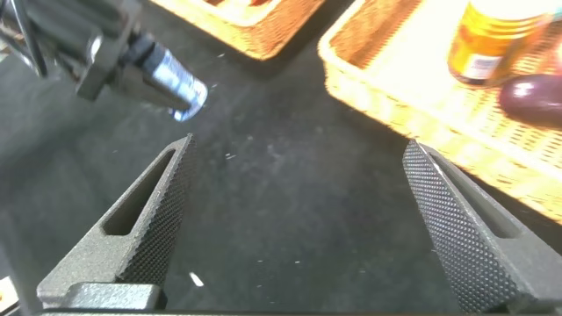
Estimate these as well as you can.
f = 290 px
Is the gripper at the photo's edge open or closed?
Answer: Wide open
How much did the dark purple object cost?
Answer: The photo can't tell us what it cost.
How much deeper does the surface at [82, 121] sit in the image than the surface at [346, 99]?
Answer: Approximately 12.9 cm.
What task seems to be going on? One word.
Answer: Sorting
